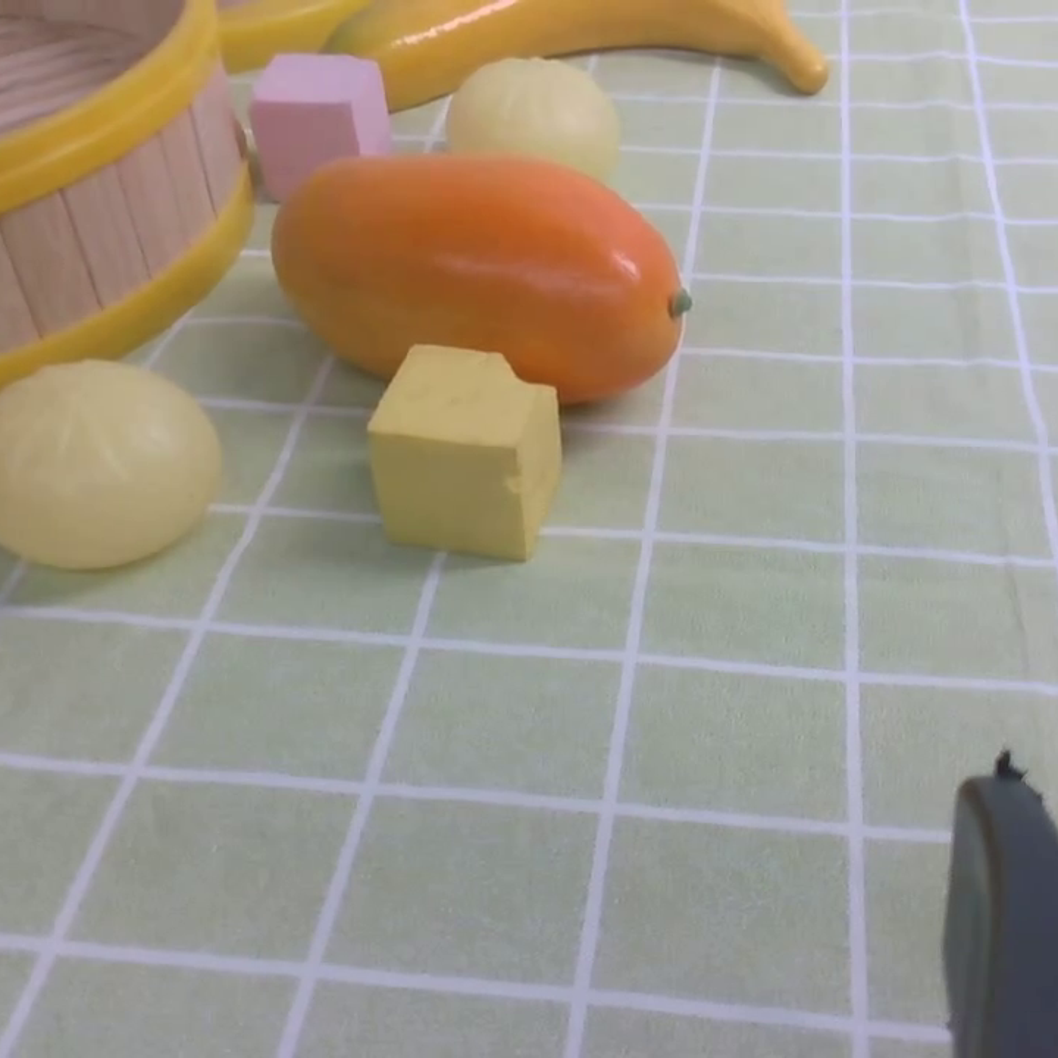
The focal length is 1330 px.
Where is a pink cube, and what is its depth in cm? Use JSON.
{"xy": [318, 105], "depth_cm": 41.3}
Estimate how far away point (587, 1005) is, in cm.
23.1
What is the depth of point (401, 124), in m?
0.480
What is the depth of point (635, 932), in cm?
24.1
